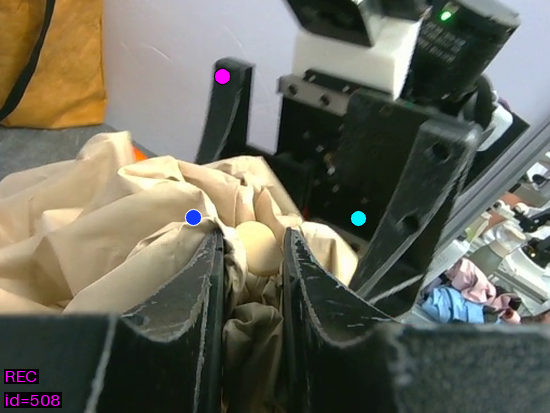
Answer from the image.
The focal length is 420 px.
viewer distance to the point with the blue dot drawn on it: 5.9 inches
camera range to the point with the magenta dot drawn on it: 8.7 inches
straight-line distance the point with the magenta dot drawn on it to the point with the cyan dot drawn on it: 4.2 inches
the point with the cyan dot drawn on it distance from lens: 9.3 inches
